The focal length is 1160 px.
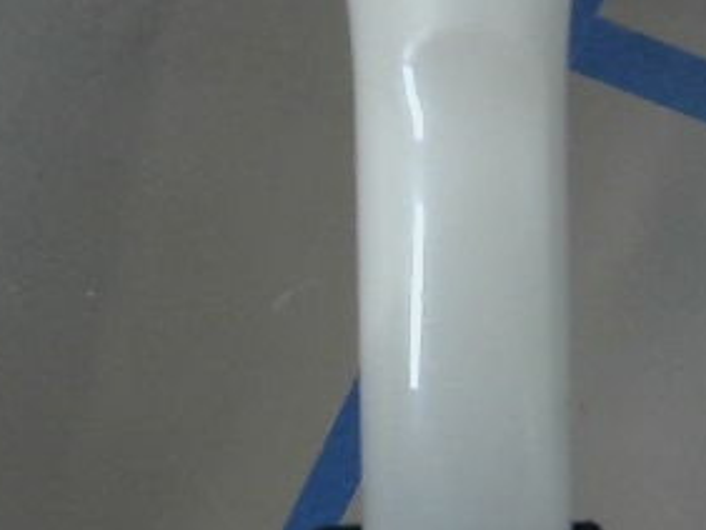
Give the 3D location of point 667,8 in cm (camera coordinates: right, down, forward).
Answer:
(5.0, -4.0, 18.0)

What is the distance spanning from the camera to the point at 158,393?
22.1cm

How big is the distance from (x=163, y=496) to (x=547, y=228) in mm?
134

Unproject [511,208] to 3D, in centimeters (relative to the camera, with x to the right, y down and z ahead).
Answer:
(1.6, -0.6, 11.9)

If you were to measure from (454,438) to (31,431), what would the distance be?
127 mm

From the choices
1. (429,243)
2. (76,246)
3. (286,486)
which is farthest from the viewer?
(286,486)

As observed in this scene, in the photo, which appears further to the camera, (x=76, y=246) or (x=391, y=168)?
(x=76, y=246)

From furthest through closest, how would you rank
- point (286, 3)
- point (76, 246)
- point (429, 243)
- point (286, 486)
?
point (286, 486) > point (76, 246) > point (286, 3) > point (429, 243)

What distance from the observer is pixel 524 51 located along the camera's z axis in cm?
11.5

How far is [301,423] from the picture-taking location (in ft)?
0.731

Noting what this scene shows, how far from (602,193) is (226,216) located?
0.065 m

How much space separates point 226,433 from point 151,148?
0.060 meters

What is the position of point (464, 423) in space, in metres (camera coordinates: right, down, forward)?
(0.012, 0.016, 0.122)

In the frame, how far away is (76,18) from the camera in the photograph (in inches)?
7.31

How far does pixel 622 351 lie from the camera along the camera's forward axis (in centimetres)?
21.2

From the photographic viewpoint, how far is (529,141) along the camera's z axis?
0.388ft

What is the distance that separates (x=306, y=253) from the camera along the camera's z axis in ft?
0.672

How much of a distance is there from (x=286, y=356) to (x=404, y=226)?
9.9 centimetres

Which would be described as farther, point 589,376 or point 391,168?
point 589,376

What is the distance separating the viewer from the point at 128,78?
19.0 centimetres

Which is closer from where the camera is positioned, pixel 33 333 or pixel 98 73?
pixel 98 73

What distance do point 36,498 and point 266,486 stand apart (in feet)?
0.151

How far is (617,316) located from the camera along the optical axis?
0.208 metres
